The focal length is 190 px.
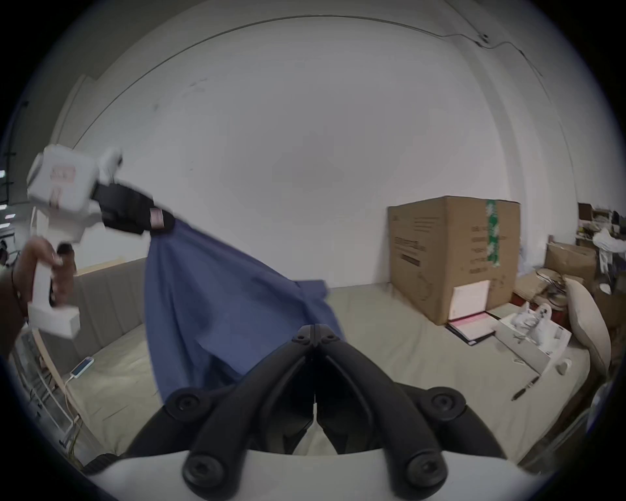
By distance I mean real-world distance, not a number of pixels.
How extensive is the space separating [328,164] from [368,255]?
2.107ft

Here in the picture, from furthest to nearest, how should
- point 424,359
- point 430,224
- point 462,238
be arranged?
1. point 430,224
2. point 462,238
3. point 424,359

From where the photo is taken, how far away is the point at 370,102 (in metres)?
1.01

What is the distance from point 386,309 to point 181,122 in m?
1.99

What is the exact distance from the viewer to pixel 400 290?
998mm

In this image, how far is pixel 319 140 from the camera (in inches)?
42.12

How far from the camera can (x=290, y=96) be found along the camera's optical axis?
1.01 meters

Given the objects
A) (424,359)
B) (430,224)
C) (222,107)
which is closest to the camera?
(424,359)

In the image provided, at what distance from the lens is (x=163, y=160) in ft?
3.55

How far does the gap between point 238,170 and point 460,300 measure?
141.8cm

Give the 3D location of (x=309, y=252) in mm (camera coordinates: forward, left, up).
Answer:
(1178, 23, -10)

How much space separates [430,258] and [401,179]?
0.67 meters

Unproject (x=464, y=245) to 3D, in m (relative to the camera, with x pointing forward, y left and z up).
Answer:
(0.536, -0.564, 0.020)

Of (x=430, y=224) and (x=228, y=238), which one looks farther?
(x=228, y=238)

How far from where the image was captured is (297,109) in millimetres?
1033

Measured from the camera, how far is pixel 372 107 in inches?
39.85

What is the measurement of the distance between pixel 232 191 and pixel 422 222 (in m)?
1.13

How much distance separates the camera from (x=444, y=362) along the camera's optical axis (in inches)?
15.42

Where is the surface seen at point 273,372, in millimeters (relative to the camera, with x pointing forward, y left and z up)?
(65, 16, -50)

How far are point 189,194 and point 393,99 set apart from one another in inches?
65.88

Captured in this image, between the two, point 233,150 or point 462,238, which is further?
point 233,150

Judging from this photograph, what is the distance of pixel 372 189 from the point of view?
1.11 meters
